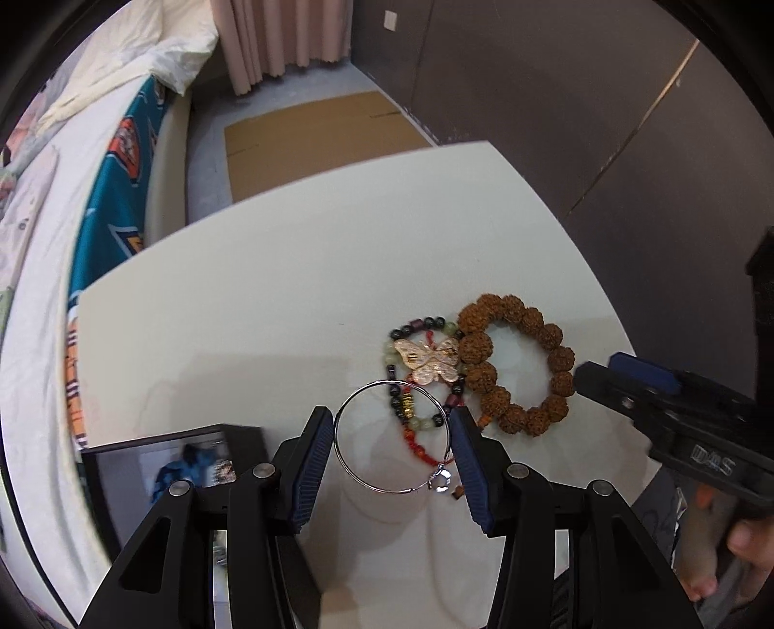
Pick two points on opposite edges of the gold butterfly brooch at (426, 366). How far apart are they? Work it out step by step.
True size ≈ 2.4 cm
Edge pixels: (426, 344), (427, 384)
Size in pixels = √((427 − 426)² + (384 − 344)²) = 40 px
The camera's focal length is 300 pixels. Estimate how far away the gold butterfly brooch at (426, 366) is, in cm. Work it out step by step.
Depth = focal length × true size ÷ size in pixels = 300 × 2.4 ÷ 40 = 18.0 cm
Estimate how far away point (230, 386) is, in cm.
16.3
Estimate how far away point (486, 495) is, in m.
0.070
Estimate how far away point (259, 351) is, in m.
0.172
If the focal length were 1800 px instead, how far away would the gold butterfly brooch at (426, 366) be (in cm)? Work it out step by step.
Depth = focal length × true size ÷ size in pixels = 1800 × 2.4 ÷ 40 = 108.0 cm
